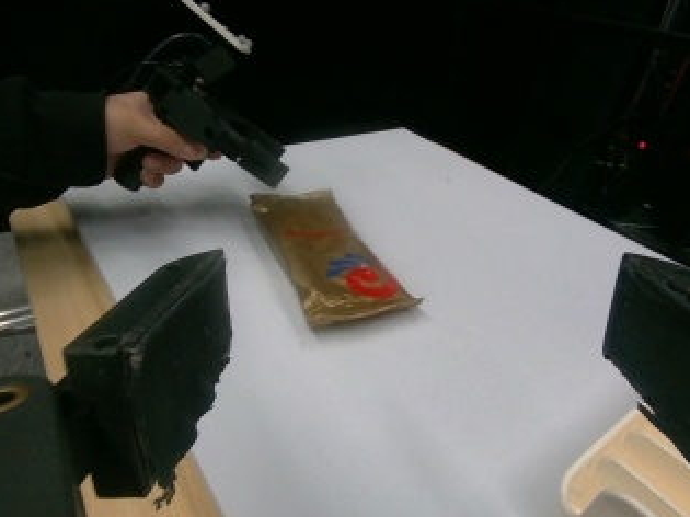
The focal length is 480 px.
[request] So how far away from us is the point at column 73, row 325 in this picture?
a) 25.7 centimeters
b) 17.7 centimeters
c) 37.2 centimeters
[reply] c) 37.2 centimeters
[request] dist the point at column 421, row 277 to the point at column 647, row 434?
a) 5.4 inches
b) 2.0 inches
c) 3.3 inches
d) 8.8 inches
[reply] d) 8.8 inches
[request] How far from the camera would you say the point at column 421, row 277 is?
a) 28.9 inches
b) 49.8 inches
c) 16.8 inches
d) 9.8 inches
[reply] c) 16.8 inches
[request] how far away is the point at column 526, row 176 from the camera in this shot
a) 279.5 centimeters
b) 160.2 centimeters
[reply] b) 160.2 centimeters
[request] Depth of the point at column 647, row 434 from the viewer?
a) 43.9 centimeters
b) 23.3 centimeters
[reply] b) 23.3 centimeters
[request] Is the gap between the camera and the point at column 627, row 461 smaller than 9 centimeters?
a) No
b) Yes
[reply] a) No
